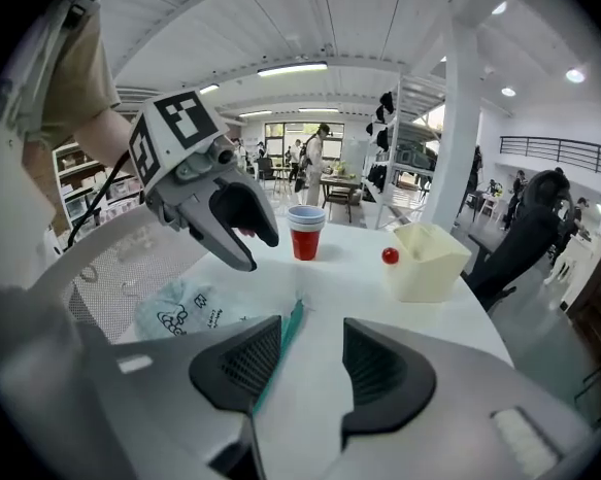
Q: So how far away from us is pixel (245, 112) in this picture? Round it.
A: 163 in
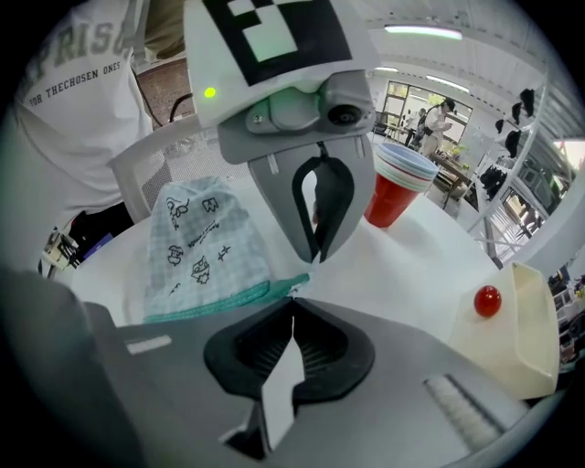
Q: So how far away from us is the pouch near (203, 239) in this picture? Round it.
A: 5 in
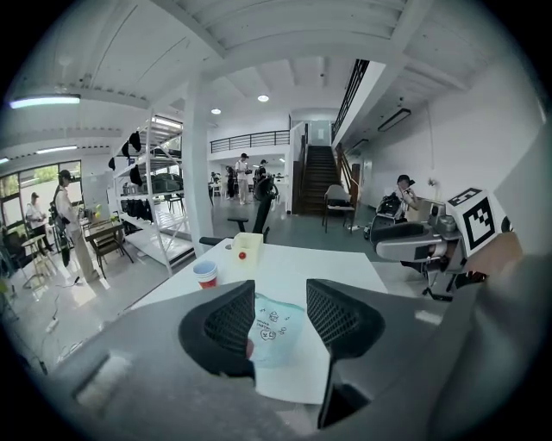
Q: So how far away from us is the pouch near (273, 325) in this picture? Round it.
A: 10 in
